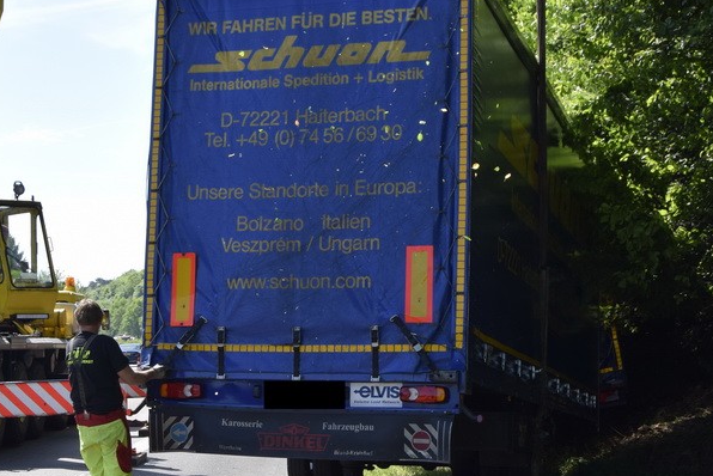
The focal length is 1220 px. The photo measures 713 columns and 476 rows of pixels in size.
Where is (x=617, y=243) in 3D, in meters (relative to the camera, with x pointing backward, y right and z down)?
(-12.12, 2.56, 0.05)

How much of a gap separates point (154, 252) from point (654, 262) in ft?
15.7

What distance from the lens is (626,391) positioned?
622 inches

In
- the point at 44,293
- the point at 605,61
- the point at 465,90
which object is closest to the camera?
the point at 465,90

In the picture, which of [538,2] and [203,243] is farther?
[538,2]

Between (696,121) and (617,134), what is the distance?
105cm

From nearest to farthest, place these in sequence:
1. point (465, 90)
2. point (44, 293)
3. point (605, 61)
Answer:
point (465, 90)
point (605, 61)
point (44, 293)

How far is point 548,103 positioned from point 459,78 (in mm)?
3964

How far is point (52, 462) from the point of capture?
44.9ft

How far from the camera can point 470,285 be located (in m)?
8.07

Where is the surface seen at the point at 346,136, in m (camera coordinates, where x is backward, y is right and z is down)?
(-8.34, -0.07, -0.69)

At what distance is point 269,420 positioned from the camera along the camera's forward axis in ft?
27.6

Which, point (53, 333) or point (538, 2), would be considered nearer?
point (538, 2)

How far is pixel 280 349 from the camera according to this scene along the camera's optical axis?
8.41 metres

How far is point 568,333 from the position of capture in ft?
41.1

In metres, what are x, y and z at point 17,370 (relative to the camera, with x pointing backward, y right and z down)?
(-15.12, -4.24, 1.65)

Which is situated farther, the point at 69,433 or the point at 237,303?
the point at 69,433

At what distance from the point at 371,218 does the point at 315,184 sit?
1.54ft

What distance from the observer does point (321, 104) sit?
8436 millimetres

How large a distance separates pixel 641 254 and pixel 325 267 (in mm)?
4114

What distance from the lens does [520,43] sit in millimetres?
10449

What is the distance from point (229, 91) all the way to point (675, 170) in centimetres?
414

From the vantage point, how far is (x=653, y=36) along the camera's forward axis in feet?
32.8
